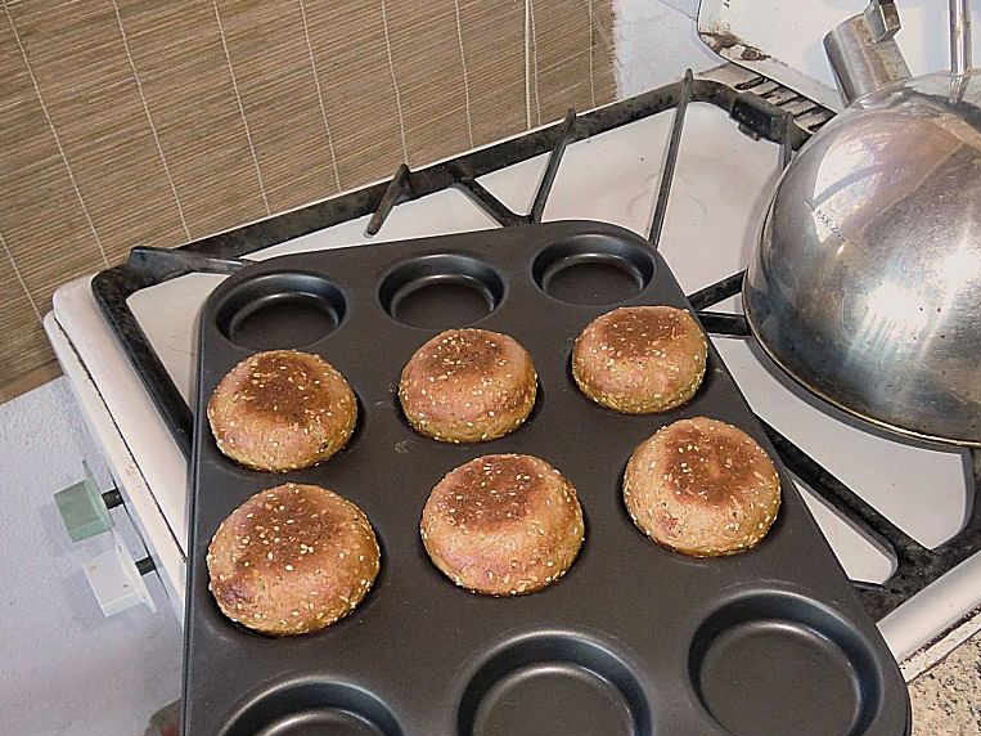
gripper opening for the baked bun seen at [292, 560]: 3.0 inches
